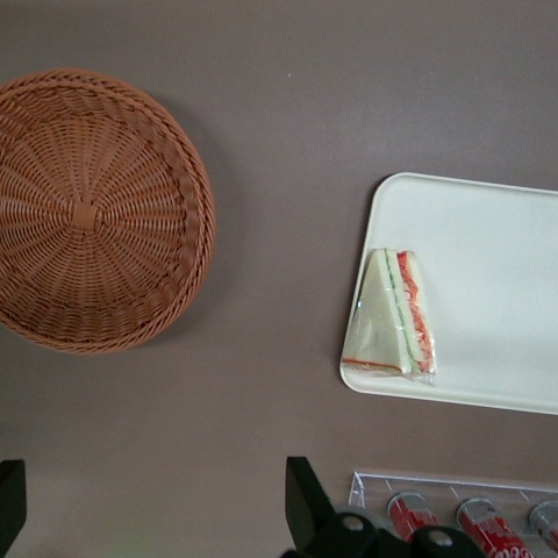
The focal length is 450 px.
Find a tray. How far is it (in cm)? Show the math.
Pixel: (509, 292)
Opposite edges: (464, 402), (490, 184)
Apparent size = √((490 − 464)² + (402 − 184)²) = 220 px
Physical size ≈ 26.8 cm
Depth = focal length × physical size / apparent size = 450 × 26.8 / 220 = 54.8 cm
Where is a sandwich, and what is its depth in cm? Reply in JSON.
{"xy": [392, 315], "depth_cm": 46.7}
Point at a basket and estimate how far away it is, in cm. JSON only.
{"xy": [77, 209], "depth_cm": 50.2}
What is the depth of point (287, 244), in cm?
52.6
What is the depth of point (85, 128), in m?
0.48
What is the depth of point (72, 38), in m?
0.48
